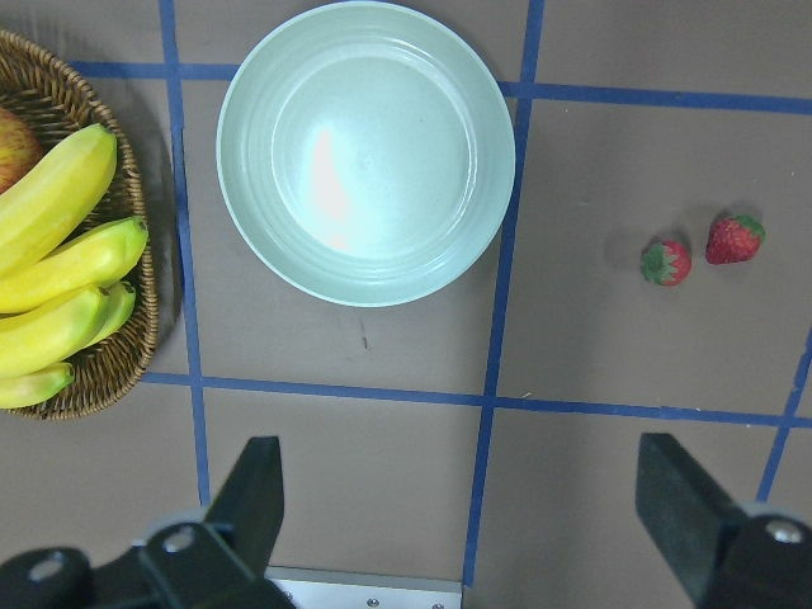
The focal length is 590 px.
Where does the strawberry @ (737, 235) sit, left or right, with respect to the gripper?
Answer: Right
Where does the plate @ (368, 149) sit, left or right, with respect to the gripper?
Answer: Left
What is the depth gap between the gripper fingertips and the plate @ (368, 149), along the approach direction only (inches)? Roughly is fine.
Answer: 11 in
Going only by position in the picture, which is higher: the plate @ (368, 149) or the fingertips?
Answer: The plate @ (368, 149)
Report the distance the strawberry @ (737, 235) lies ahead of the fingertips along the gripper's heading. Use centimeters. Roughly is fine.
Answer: 25 cm
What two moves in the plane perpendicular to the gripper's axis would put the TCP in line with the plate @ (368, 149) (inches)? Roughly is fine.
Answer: 2 in left, then 4 in up
